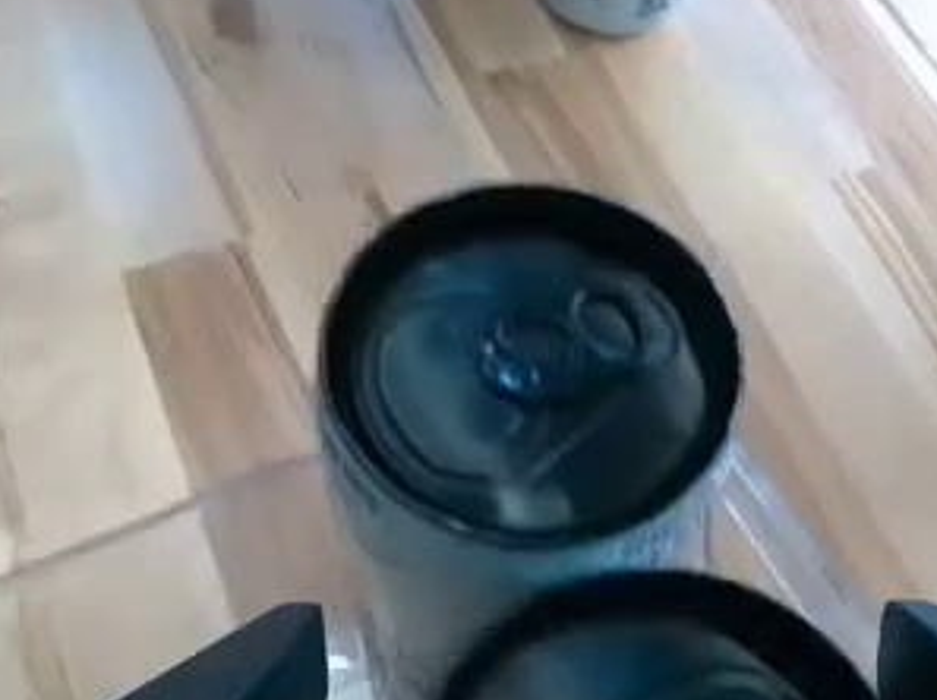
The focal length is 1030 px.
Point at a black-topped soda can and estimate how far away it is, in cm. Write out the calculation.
Pixel: (531, 376)
Edges: (332, 489), (736, 401)
Size in pixels = sqrt((736 - 332)**2 + (489 - 401)**2) = 413 px
True size ~ 5.1 cm
Depth = focal length * true size / size in pixels = 1030 * 5.1 / 413 = 12.7 cm
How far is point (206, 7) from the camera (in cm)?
37.5
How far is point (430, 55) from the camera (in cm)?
37.3
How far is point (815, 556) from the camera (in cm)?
29.7
